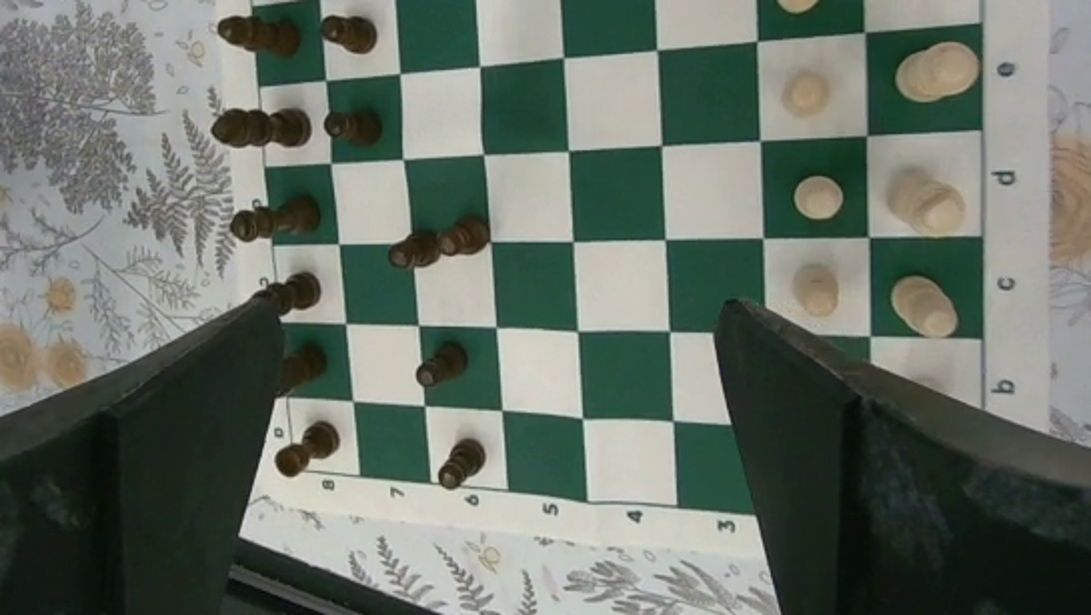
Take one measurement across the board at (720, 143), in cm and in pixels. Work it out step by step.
Actual span ~ 29.0 cm
Edge pixels: (307, 143), (1043, 143)
Span in the image = 1043 - 307 = 736 px
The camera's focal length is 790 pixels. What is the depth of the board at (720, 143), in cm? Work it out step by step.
Distance from the camera = focal length * actual span / span in the image = 790 * 29.0 / 736 = 31.1 cm
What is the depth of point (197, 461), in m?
0.11
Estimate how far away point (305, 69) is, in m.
0.36
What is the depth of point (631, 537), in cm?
33.0
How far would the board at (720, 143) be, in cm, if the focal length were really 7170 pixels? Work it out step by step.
Distance from the camera = focal length * actual span / span in the image = 7170 * 29.0 / 736 = 282.5 cm
